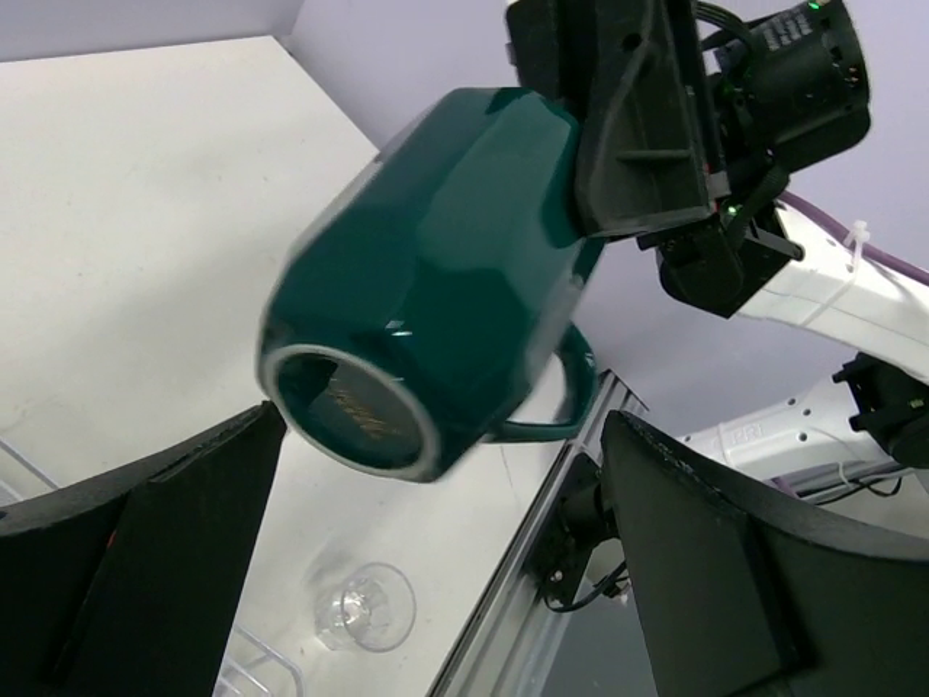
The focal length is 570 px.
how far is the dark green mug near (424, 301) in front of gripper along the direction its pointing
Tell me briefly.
0.6 centimetres.
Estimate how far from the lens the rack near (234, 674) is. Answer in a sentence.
The depth is 41.3 centimetres.
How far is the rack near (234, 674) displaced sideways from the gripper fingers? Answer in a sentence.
That's 16.2 centimetres to the left.
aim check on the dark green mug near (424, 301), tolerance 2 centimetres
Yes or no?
no
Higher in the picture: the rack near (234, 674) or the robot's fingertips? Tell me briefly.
In the picture, the robot's fingertips appear higher than the rack near (234, 674).
